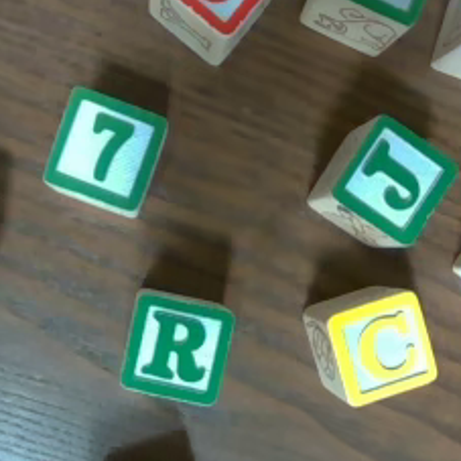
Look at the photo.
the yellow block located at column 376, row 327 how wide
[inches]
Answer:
Probably around 1.1 in.
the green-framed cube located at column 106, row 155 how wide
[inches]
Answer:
Probably around 1.2 in.
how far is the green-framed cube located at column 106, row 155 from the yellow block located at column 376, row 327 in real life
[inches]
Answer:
Close to 3.8 in.
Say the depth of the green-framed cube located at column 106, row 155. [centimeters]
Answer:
It's 19.3 cm away.
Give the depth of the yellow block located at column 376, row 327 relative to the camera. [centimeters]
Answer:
The depth is 20.1 cm.
